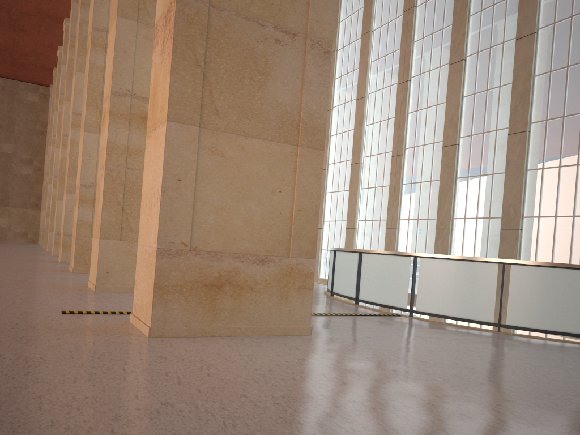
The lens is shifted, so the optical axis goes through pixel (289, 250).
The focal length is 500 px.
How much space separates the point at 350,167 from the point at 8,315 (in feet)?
69.0

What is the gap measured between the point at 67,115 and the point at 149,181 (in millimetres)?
26241

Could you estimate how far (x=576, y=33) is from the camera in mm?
16589

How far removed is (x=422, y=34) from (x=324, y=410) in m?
22.2

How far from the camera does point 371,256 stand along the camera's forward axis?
15.2 m

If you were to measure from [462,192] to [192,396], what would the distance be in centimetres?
1764

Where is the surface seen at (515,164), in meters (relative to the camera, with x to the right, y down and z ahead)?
(8.16, -3.10, 18.12)

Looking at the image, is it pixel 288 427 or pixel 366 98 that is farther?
pixel 366 98

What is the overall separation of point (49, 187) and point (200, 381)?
42527mm

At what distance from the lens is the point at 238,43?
8670 mm

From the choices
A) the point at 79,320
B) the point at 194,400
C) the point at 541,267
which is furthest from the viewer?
the point at 541,267

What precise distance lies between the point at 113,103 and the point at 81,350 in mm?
9165

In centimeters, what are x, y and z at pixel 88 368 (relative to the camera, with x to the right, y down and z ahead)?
(-241, 141, 597)

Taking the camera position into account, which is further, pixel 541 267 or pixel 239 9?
pixel 541 267

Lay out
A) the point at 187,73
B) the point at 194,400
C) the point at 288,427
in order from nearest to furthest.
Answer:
1. the point at 288,427
2. the point at 194,400
3. the point at 187,73

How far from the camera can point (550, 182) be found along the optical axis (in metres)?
17.0

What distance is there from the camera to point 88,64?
20076mm

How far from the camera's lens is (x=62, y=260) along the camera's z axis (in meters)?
25.5

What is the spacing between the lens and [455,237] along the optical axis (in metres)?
20.6

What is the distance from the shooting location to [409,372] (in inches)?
278

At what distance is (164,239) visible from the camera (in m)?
8.17

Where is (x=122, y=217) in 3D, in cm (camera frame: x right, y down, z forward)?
(-476, -94, 1420)

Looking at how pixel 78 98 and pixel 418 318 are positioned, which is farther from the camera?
pixel 78 98
